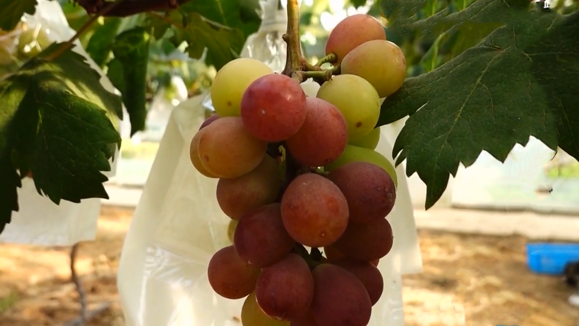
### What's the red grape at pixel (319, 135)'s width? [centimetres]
2.1 cm

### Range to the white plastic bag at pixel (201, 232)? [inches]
13.4 in

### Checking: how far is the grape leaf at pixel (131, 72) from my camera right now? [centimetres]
38.9 cm

